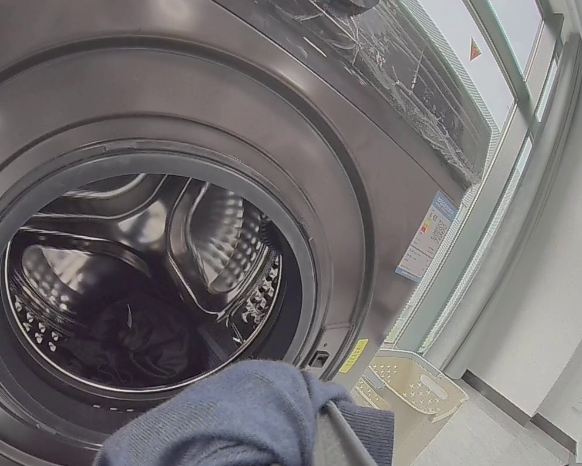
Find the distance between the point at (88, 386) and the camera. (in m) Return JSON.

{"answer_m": 0.290}

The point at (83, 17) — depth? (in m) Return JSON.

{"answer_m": 0.139}

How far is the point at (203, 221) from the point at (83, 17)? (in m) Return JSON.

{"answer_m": 0.401}

